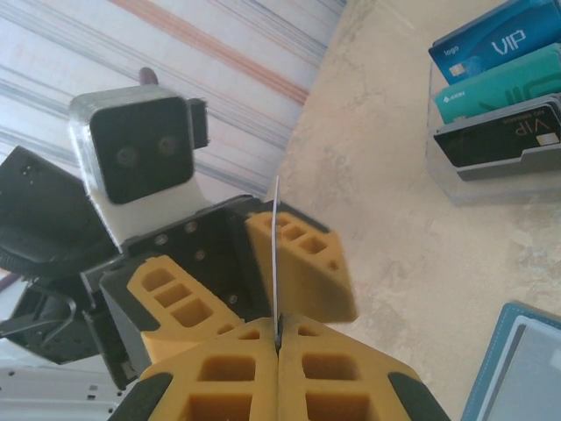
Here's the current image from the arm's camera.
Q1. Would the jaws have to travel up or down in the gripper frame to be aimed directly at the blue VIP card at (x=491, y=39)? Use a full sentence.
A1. For pointing at the blue VIP card at (x=491, y=39), the required vertical shift in gripper coordinates is up.

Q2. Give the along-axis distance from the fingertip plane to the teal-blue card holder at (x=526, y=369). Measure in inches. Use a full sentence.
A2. Along where the gripper points, the separation between its tips and the teal-blue card holder at (x=526, y=369) is 3.2 in.

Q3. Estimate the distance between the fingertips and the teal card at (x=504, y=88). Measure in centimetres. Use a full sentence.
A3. The teal card at (x=504, y=88) sits 25.5 cm from the gripper's fingertips.

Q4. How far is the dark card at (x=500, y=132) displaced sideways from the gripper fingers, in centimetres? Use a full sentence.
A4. To be in line with the dark card at (x=500, y=132), the fingertips should slide 15.8 cm right.

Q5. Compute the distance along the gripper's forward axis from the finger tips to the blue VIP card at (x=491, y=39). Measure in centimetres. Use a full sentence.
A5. The fingertips would come level with the blue VIP card at (x=491, y=39) after a forward move of 22.0 cm.

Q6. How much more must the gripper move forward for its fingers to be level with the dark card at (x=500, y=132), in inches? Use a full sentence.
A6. Measured along the approach axis, the fingertips are short of the dark card at (x=500, y=132) by 7.1 in.

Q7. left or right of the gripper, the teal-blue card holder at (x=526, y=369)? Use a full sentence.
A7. For alignment with the teal-blue card holder at (x=526, y=369), the direction of travel is right.

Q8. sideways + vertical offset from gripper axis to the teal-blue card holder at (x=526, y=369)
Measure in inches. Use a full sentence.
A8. To center the teal-blue card holder at (x=526, y=369) on the tool axis, the gripper moves 6.1 in right and 4.6 in down.

